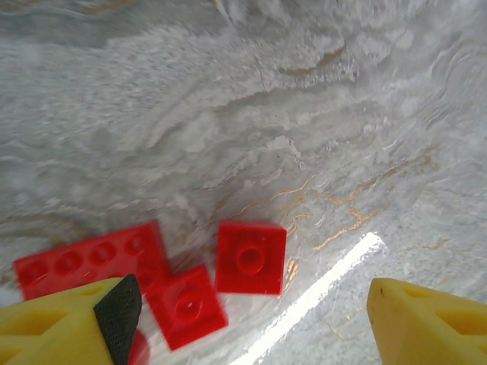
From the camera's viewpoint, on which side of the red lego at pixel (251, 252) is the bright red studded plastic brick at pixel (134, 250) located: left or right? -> Left
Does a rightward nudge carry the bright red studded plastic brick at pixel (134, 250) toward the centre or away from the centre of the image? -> Toward the centre
